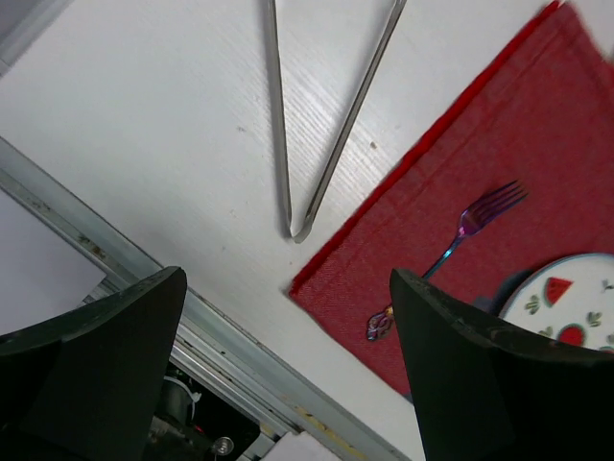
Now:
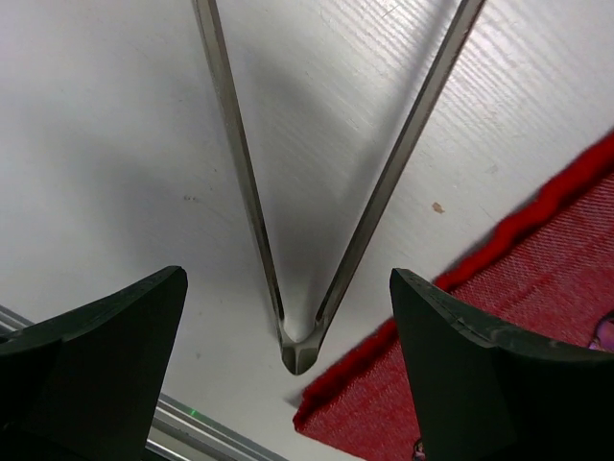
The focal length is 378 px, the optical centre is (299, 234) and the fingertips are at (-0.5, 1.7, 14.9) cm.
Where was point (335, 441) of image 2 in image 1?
[317, 308]
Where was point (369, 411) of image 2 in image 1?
[339, 283]
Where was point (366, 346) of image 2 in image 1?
[336, 237]
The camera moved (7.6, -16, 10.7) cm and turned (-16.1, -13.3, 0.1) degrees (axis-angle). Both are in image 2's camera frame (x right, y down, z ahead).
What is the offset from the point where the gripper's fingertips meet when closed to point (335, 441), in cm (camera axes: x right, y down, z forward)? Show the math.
In image 1: (317, 308)
Lens distortion: small
Without the rotation = (317, 308) rotated by (16.1, 13.3, -0.1) degrees = (407, 201)
Parallax in y = 201 - 441 = -240 px
Pixels from centre = 201 - 234 = -33 px
Depth = (focal length · move down - pixels from centre · move ahead) / parallax = (378 · (-16) - (-33) · 10.7) / (-240) = (-6048 - (-353.1)) / (-240) = -5694.9 / (-240) = 23.7 cm
Right of the camera ≈ 2.3 cm
Down from the camera ≈ 13.1 cm
From the fingertips = (right, down, depth) - fingertips = (2.3, 13.1, 23.7) - (-0.5, 1.7, 14.9) = (2.8, 11.4, 8.8) cm
Is that point where the fingertips would close? no
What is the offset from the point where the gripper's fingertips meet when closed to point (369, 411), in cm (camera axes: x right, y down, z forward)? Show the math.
In image 1: (339, 283)
Lens distortion: small
Without the rotation = (339, 283) rotated by (16.1, 13.3, -0.1) degrees = (433, 175)
Parallax in y = 175 - 411 = -236 px
Pixels from centre = 175 - 234 = -59 px
Depth = (focal length · move down - pixels from centre · move ahead) / parallax = (378 · (-16) - (-59) · 10.7) / (-236) = (-6048 - (-631.3)) / (-236) = -5416.7 / (-236) = 23.0 cm
Right of the camera = (x - centre x) · depth / focal length = (369 - 299) · 23.0 / 378 = 4.3 cm
Down from the camera = (y - centre y) · depth / focal length = (411 - 234) · 23.0 / 378 = 10.8 cm
From the fingertips = (right, down, depth) - fingertips = (4.3, 10.8, 23.0) - (-0.5, 1.7, 14.9) = (4.8, 9.1, 8.1) cm
Is that point where the fingertips would close? no
